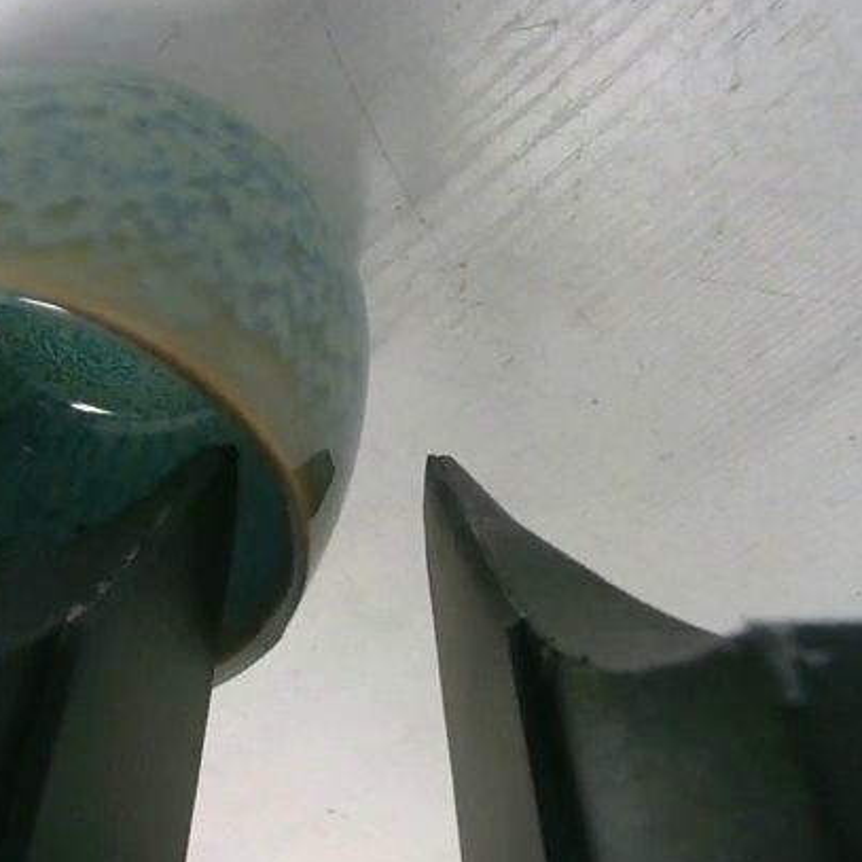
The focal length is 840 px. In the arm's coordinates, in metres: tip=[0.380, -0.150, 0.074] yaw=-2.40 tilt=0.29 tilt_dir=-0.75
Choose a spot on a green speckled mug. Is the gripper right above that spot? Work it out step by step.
Green speckled mug: at (64, 280)
Going straight down, the gripper lands at: (325, 469)
Gap right in the picture: about -0.028 m
Gap up in the picture: about 0.050 m
Picture right, in the arm's axes = (cos(yaw), sin(yaw)) = (cos(-2.40), sin(-2.40)) = (-0.737, -0.675)
Picture up, in the arm's axes = (-sin(yaw), cos(yaw)) = (0.675, -0.737)
Move = gap right * picture right + gap up * picture up = -0.028 * (-0.737, -0.675) + 0.050 * (0.675, -0.737) = (0.054, -0.018) m
Goal = tip + move = (0.380, -0.150) + (0.054, -0.018) = (0.434, -0.168) m
Distance to move = sqrt(0.054^2 + (-0.018)^2) = 0.057 m
Lined up (within 0.02 m)? 0.057 >= 0.02, so no
